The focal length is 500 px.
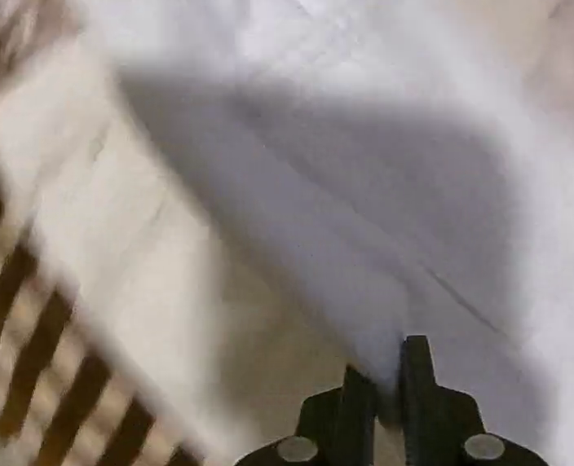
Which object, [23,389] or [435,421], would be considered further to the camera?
[23,389]

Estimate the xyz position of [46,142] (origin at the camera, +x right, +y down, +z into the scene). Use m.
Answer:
(-0.118, -0.041, 0.218)

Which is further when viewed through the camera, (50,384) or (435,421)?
(50,384)

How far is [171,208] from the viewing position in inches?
8.42

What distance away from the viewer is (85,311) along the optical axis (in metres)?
0.21

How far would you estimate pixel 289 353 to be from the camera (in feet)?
0.69

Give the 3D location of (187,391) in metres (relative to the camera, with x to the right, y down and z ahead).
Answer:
(-0.047, 0.071, 0.214)

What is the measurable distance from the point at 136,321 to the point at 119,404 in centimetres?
4.2

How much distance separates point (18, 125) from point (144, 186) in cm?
7.9

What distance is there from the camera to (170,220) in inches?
8.42

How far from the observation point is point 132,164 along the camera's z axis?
215mm

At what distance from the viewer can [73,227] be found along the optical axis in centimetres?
21.6

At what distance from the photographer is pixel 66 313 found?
214 mm

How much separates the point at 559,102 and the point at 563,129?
0.054ft

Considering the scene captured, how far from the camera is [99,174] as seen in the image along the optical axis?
0.710 feet

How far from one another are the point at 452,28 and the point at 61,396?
26.7 centimetres

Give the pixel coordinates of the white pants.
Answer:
(345, 121)
